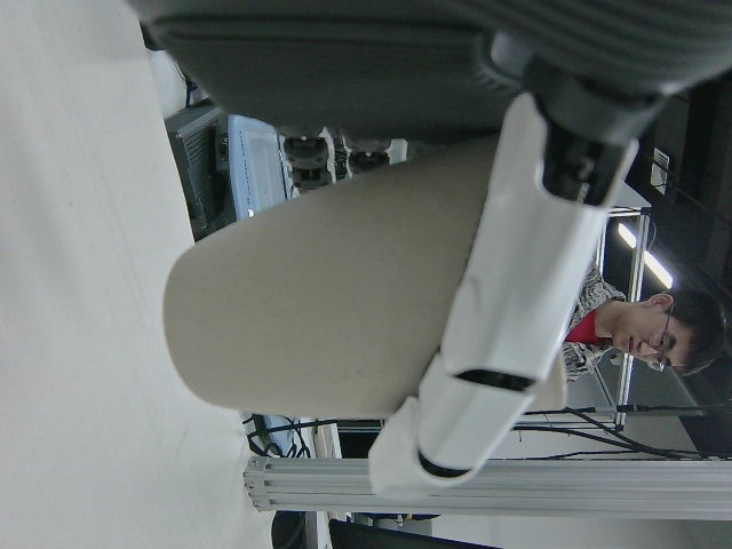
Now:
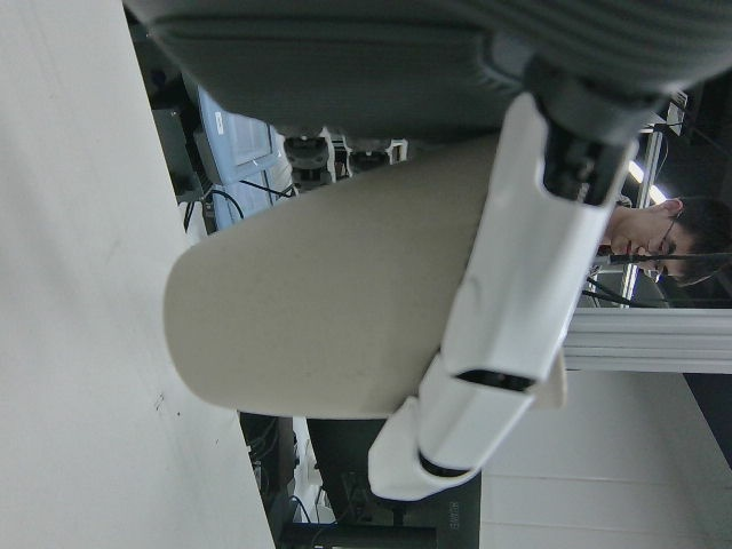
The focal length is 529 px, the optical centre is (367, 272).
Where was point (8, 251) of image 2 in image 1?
[112, 519]
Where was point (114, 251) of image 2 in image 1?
[183, 478]
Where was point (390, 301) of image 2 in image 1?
moved
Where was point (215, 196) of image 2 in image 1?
hidden
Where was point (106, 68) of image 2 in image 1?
hidden
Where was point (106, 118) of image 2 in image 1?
hidden
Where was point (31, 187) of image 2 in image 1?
[128, 455]
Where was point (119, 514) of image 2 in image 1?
out of view
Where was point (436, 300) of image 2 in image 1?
moved
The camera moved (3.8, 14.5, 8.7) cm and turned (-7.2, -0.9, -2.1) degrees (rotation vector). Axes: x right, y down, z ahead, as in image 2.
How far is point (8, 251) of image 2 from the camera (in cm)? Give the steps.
Match in image 1: (112, 519)
Lens distortion: small
Corrected for the turn = (112, 519) rotated by (7.2, 0.9, 2.1) degrees = (127, 432)
Shift in y = 432 - 251 = 181 px
Pixels from centre = 432 - 272 = 160 px
Depth = (focal length * move down - pixels from centre * move ahead) / shift = (529 * 14.5 - 160 * 8.7) / 181 = (7670.5 - 1392) / 181 = 6278.5 / 181 = 34.7 cm
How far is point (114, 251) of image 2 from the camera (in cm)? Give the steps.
Match in image 1: (183, 478)
Lens distortion: small
Corrected for the turn = (183, 478) rotated by (7.2, 0.9, 2.1) degrees = (193, 397)
Shift in y = 397 - 251 = 146 px
Pixels from centre = 397 - 272 = 125 px
Depth = (focal length * move down - pixels from centre * move ahead) / shift = (529 * 14.5 - 125 * 8.7) / 146 = (7670.5 - 1087.5) / 146 = 6583 / 146 = 45.1 cm
